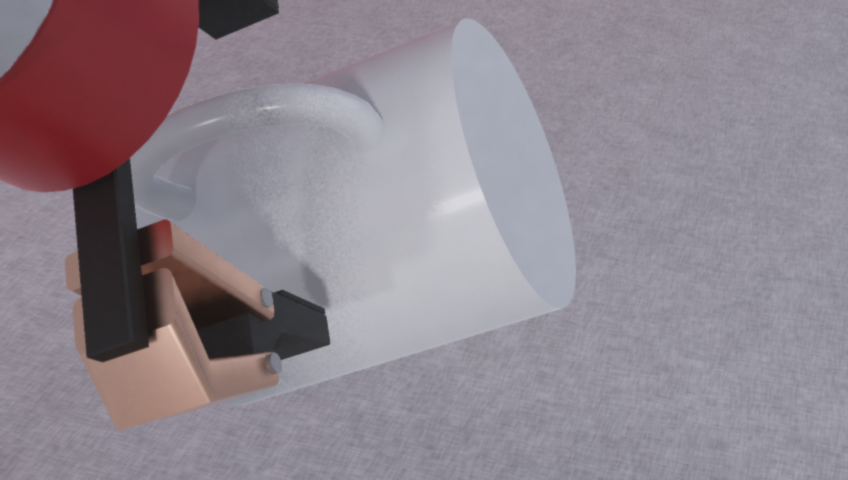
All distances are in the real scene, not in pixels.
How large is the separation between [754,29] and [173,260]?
2.572 metres

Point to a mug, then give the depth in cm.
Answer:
(375, 198), 33.4 cm

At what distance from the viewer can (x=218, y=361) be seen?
26.3 centimetres

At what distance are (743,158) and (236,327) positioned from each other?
201.7 centimetres

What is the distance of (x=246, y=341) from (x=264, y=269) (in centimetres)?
6.5

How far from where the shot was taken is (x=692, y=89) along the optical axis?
2.445m

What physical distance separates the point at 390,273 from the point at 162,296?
0.092 meters

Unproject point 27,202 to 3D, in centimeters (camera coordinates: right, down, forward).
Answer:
(-63.1, -6.0, 209.3)

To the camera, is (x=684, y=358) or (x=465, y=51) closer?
(x=465, y=51)

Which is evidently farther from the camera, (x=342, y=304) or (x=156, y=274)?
(x=342, y=304)

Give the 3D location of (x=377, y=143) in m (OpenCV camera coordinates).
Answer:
(-0.012, -0.025, 0.334)

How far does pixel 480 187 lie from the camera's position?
1.067 feet

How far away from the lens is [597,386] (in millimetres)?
1683

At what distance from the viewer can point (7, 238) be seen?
6.558ft

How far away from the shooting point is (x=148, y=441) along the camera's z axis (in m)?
1.594

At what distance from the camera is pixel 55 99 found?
23.6cm

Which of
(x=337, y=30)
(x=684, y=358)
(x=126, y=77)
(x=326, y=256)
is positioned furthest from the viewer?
(x=337, y=30)

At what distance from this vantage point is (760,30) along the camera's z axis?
105.73 inches
